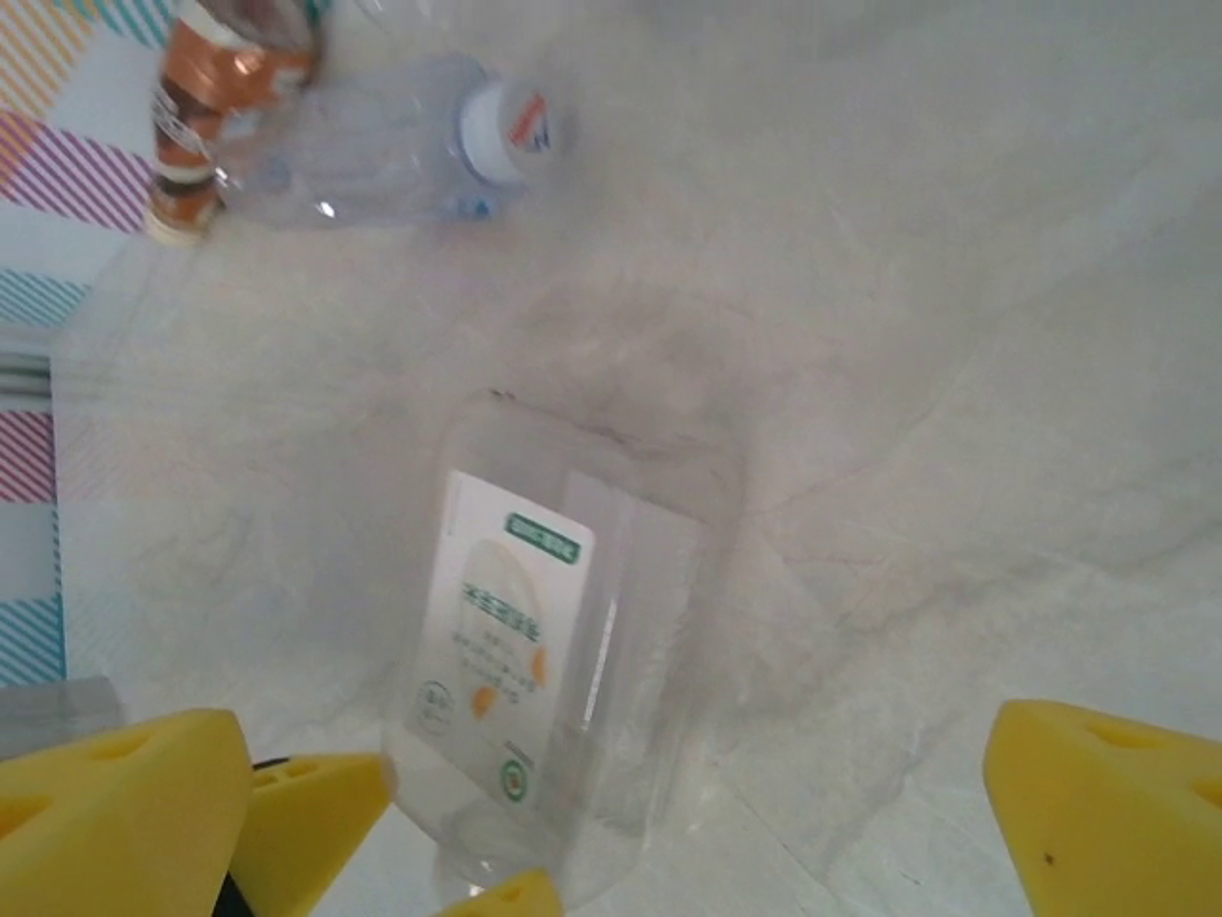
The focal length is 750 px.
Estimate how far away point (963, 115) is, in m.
0.19
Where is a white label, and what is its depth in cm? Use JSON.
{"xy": [510, 564], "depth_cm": 21.3}
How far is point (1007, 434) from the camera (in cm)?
18.1
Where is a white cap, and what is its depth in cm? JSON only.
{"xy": [510, 138], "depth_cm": 24.0}
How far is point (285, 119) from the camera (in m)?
0.30
